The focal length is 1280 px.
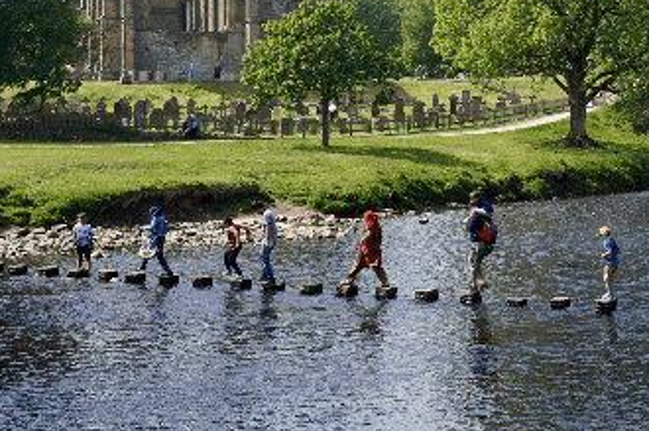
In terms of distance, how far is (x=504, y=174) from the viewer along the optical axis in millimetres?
67421

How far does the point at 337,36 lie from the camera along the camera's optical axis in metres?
70.8

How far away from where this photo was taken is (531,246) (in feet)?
153

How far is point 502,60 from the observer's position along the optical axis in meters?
78.9

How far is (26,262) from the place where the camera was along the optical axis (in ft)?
145

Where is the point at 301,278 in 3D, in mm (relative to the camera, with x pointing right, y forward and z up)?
(-664, 39944, -1937)

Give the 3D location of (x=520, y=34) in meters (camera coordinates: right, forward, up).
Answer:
(11.98, 77.59, 11.13)

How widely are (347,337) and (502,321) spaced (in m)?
4.23

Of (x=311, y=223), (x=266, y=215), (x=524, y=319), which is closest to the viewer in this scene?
(x=524, y=319)

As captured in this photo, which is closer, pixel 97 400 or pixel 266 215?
pixel 97 400

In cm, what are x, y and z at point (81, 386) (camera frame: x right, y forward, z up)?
(-474, 2624, -337)

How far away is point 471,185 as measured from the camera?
2540 inches

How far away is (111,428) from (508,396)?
7.25m

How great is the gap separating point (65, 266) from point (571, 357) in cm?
2104

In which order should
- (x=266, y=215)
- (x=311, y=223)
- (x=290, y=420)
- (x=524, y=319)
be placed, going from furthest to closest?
1. (x=311, y=223)
2. (x=266, y=215)
3. (x=524, y=319)
4. (x=290, y=420)

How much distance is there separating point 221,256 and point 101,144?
98.6 feet

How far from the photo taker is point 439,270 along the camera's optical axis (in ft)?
134

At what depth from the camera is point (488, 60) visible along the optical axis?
78.7m

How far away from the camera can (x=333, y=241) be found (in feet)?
164

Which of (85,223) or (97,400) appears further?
(85,223)

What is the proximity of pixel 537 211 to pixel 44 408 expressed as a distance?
128ft

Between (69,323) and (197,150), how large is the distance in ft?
114

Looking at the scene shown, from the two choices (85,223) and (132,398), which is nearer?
(132,398)
